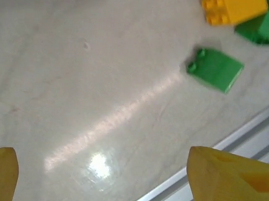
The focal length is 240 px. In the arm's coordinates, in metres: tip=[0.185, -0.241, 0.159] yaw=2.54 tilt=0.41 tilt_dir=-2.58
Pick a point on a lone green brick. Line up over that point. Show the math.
Lone green brick: pixel (215, 68)
Spot straight below the gripper: (75, 94)
Offset right in the picture ≈ 0.129 m
Offset up in the picture ≈ 0.023 m
Picture right, in the arm's axes = (cos(yaw), sin(yaw)) = (cos(2.54), sin(2.54)) = (-0.824, 0.566)
Picture up, in the arm's axes = (-sin(yaw), cos(yaw)) = (-0.566, -0.824)
Move = offset right × picture right + offset up × picture up = 0.129 × (-0.824, 0.566) + 0.023 × (-0.566, -0.824) = (-0.119, 0.054) m
Goal = tip + move = (0.185, -0.241) + (-0.119, 0.054) = (0.066, -0.187) m
Length of the move = √((-0.119)² + 0.054²) = 0.131 m
Already lined up (within 0.02 m)? 0.131 ≥ 0.02, so no
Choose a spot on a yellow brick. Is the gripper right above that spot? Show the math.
Yellow brick: pixel (233, 1)
Spot straight below the gripper: (75, 94)
Offset right in the picture ≈ 0.136 m
Offset up in the picture ≈ 0.083 m
Picture right, in the arm's axes = (cos(yaw), sin(yaw)) = (cos(2.54), sin(2.54)) = (-0.824, 0.566)
Picture up, in the arm's axes = (-sin(yaw), cos(yaw)) = (-0.566, -0.824)
Move = offset right × picture right + offset up × picture up = 0.136 × (-0.824, 0.566) + 0.083 × (-0.566, -0.824) = (-0.159, 0.009) m
Goal = tip + move = (0.185, -0.241) + (-0.159, 0.009) = (0.026, -0.232) m
Length of the move = √((-0.159)² + 0.009²) = 0.159 m
Lined up (within 0.02 m)? 0.159 ≥ 0.02, so no
